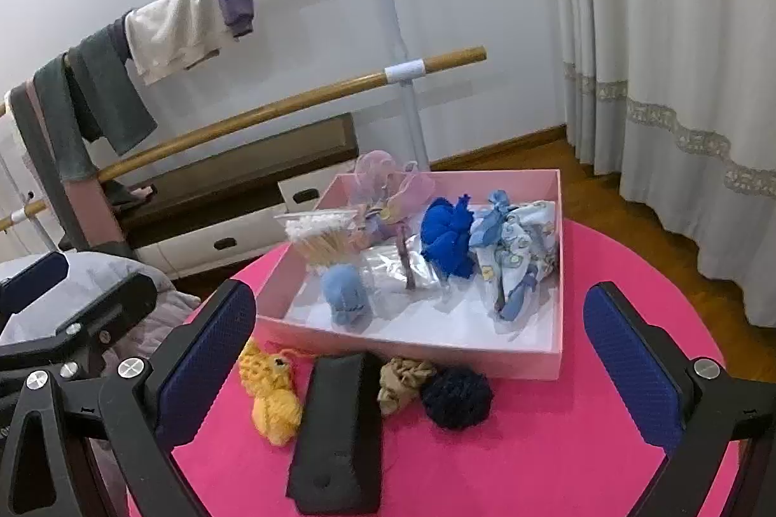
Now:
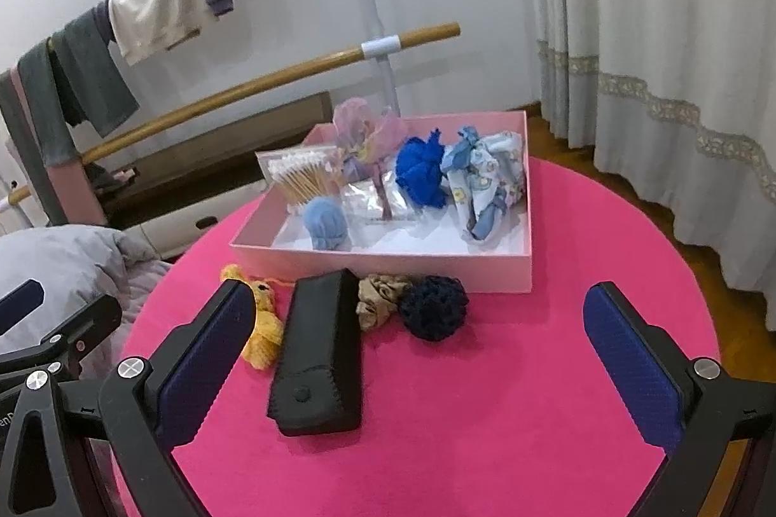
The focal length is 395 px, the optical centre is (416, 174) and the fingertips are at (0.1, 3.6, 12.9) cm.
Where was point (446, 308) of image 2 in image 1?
[470, 404]
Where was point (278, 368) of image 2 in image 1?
[296, 451]
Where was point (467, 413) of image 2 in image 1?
[486, 502]
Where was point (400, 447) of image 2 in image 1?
out of view
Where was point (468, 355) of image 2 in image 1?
[490, 445]
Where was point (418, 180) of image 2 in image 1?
[444, 253]
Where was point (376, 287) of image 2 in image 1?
[399, 375]
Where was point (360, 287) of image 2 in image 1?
[382, 374]
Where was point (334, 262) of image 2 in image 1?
[355, 344]
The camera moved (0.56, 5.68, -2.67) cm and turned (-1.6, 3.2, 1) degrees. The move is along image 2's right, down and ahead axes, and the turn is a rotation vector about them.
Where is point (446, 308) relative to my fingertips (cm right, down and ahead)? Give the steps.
Same point in image 1: (470, 404)
Lens distortion: too large to triangulate
Estimated depth ≈ 27.0 cm
Right of the camera ≈ 2.1 cm
Down from the camera ≈ 9.6 cm
From the fingertips = (right, down, depth) - fingertips = (2.1, 9.6, 27.0) - (0.1, 3.6, 12.9) = (2.0, 6.0, 14.1) cm
Between the fingers? no
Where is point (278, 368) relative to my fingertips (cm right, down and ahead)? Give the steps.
Same point in image 1: (296, 451)
Lens distortion: too large to triangulate
Estimated depth ≈ 25.9 cm
Right of the camera ≈ -10.5 cm
Down from the camera ≈ 14.7 cm
From the fingertips = (right, down, depth) - fingertips = (-10.5, 14.7, 25.9) - (0.1, 3.6, 12.9) = (-10.6, 11.1, 13.0) cm
Between the fingers? no
